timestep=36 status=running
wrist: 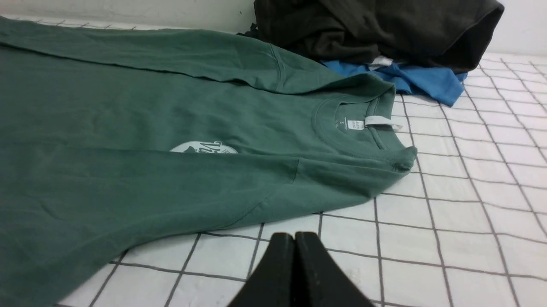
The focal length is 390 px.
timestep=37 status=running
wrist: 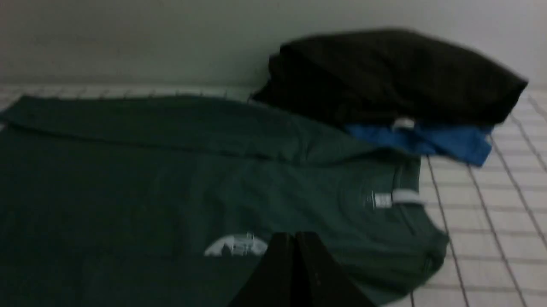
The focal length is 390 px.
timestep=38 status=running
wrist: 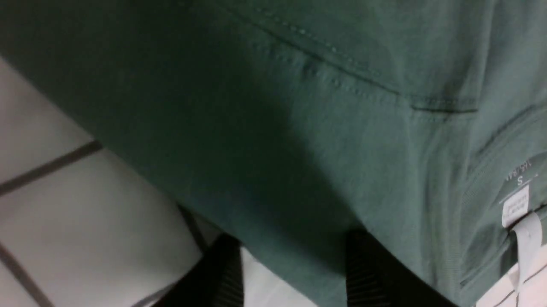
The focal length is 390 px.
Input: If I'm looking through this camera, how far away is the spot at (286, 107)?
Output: Approx. 10.6 cm.
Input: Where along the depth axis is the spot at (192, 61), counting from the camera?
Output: Approx. 8.9 cm.
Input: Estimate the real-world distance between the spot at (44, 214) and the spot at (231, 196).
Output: Approx. 4.5 cm.
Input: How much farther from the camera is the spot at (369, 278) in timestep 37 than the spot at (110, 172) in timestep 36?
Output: 6.1 cm.
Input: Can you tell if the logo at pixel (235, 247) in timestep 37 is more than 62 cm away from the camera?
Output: No.
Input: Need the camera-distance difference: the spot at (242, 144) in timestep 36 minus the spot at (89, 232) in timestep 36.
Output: Approx. 12.0 cm.
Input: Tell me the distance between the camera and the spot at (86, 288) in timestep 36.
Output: Approx. 27.2 cm.
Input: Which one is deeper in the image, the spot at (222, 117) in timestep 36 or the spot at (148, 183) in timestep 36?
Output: The spot at (222, 117) in timestep 36.
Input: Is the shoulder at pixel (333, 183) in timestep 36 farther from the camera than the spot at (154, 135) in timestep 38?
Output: Yes.
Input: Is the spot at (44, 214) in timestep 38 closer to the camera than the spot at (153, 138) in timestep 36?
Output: Yes.
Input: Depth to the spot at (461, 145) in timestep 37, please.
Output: Approx. 63.1 cm.
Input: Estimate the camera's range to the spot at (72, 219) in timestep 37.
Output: Approx. 53.6 cm.
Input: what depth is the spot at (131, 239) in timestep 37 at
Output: Approx. 50.0 cm.
